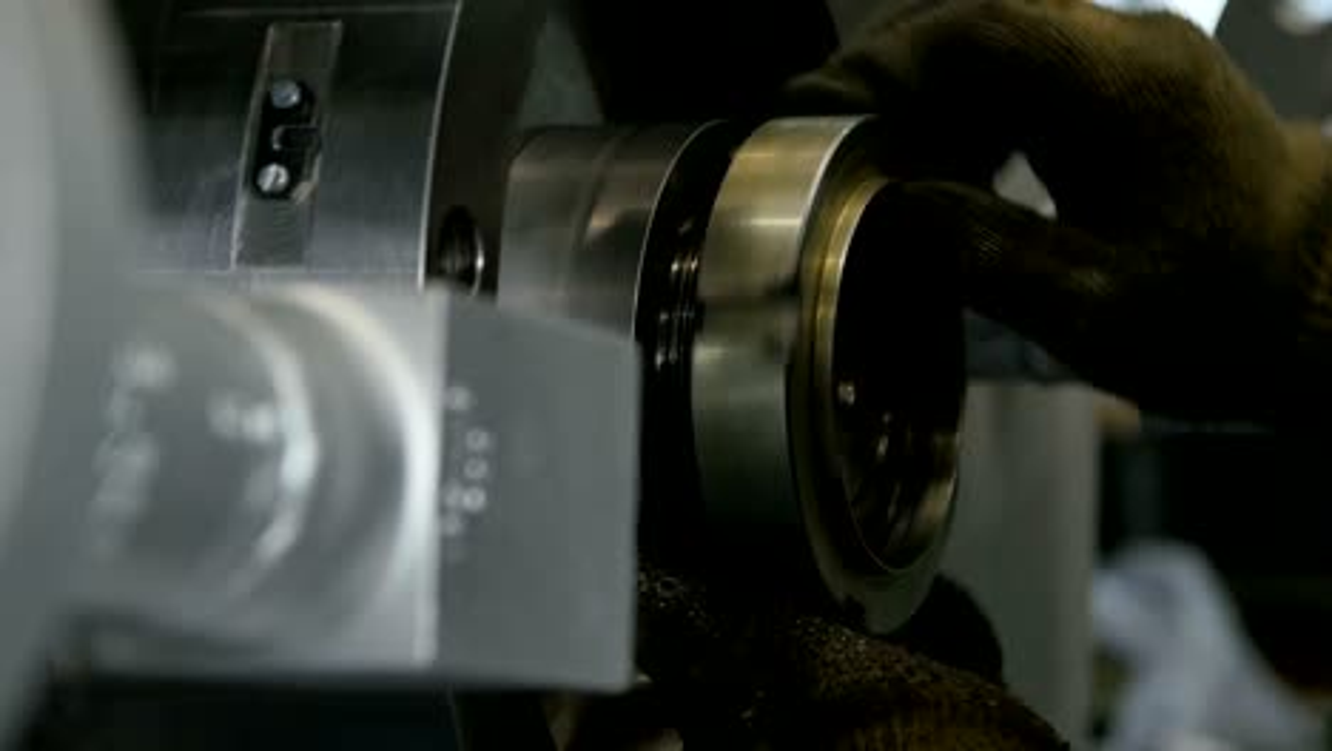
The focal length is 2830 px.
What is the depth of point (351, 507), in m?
0.44
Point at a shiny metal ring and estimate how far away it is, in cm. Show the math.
Location: (829, 365)
Endpoints: (784, 120), (875, 627)
Size in the image = √((875 - 784)² + (627 - 120)²) = 515 px
Actual size ≈ 13.7 cm
Depth = focal length · actual size / size in the image = 2830 · 13.7 / 515 = 75.3 cm
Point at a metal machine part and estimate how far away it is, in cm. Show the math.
Location: (360, 496)
Endpoints: (103, 490), (633, 502)
Size in the image = √((633 - 103)² + (502 - 490)²) = 530 px
Actual size ≈ 8.4 cm
Depth = focal length · actual size / size in the image = 2830 · 8.4 / 530 = 44.9 cm
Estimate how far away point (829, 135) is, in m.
0.76
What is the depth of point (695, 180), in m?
0.77
